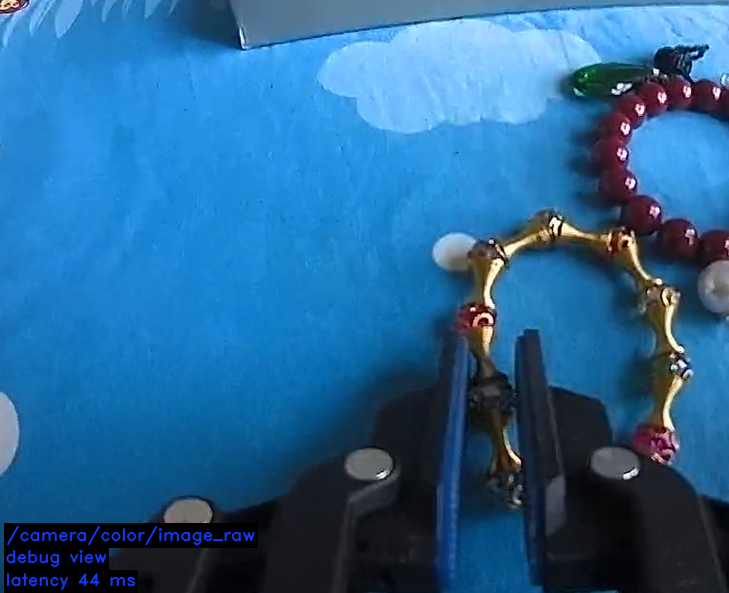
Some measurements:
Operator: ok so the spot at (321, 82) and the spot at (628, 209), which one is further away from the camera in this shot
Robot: the spot at (321, 82)
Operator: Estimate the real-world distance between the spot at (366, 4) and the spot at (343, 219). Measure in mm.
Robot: 95 millimetres
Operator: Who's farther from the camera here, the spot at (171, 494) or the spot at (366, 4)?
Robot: the spot at (366, 4)
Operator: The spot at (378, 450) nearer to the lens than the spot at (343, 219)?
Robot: yes
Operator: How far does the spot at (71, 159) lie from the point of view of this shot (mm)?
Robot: 189 millimetres
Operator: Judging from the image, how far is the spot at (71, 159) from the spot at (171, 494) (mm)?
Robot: 126 millimetres
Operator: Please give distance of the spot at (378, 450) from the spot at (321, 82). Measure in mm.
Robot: 147 millimetres
